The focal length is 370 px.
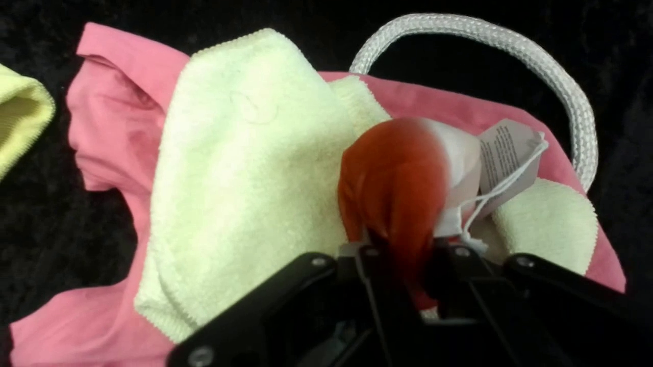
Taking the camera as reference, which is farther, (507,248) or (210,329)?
(507,248)

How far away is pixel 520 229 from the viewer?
0.185 metres

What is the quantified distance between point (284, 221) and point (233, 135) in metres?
0.048

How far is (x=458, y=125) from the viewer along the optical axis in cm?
24.0

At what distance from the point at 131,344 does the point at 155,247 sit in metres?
0.049

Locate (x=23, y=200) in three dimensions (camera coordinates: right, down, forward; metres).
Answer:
(-0.191, 0.009, 0.235)

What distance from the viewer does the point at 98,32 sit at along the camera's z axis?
0.243m

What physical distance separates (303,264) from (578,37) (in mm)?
285

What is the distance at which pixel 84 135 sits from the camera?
221mm

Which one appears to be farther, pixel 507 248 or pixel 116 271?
pixel 116 271

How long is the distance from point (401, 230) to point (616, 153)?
8.09 inches

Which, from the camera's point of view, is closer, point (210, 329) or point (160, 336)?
point (210, 329)

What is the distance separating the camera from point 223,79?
0.596ft

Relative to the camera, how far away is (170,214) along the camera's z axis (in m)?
0.167

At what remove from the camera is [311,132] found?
18.4 cm

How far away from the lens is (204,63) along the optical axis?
0.597 ft

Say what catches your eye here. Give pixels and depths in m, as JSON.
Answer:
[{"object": "pink cloth", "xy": [118, 133], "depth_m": 0.218}, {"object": "pale yellow cloth", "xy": [245, 179], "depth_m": 0.172}]

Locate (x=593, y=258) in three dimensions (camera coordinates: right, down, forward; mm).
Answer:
(150, 41, 212)
